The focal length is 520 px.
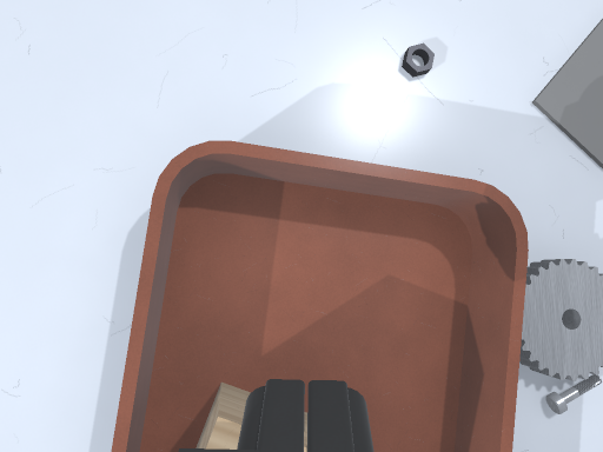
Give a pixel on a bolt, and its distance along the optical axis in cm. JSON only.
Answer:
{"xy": [571, 393], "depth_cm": 23.9}

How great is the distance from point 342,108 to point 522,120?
0.297 feet

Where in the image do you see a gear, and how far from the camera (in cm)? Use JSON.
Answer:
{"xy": [580, 318], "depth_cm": 23.4}

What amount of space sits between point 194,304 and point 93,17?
0.136 metres

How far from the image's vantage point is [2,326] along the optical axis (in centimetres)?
21.5

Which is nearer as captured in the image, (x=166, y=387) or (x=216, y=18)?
(x=166, y=387)

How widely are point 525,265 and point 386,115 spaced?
0.093 m

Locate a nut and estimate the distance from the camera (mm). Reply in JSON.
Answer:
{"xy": [423, 54], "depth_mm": 248}

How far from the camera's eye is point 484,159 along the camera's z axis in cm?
25.1

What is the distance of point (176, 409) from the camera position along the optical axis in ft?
0.717

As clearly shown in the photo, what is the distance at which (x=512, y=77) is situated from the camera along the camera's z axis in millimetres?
257

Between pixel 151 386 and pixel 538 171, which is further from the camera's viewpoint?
pixel 538 171

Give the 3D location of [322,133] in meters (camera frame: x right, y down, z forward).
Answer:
(0.010, -0.043, 0.241)

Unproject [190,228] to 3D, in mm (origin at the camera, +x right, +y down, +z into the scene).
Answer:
(-49, 1, 226)

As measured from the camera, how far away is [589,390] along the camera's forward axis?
0.241 meters

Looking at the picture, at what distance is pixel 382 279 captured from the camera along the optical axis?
0.236 m

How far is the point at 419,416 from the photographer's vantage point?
23.2 centimetres

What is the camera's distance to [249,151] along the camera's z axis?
194 mm

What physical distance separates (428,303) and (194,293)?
0.105 m

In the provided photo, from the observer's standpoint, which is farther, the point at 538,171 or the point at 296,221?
the point at 538,171
